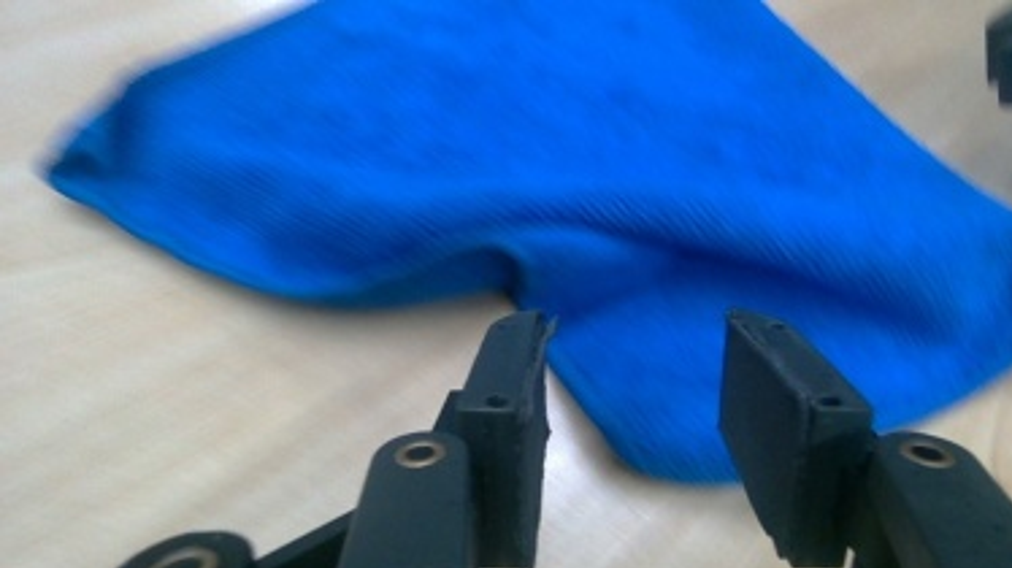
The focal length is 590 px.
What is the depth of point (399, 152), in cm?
19.7
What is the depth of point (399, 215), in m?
0.173
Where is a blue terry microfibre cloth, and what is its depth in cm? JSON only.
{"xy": [610, 158], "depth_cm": 20.7}
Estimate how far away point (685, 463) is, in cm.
15.1
